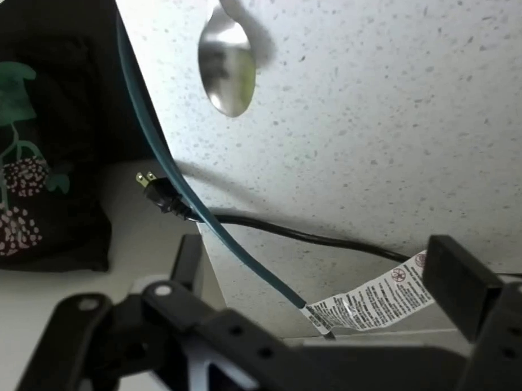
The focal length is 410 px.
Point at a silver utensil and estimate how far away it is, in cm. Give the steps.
Position in the image: (227, 64)
Opposite edges: (198, 58), (253, 58)
Apparent size = 253 - 198 = 55 px
Physical size ≈ 3.2 cm
Distance = focal length * physical size / apparent size = 410 * 3.2 / 55 = 23.9 cm
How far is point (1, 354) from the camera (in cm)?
54.6
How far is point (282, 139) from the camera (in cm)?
28.3
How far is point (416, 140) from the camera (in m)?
0.278
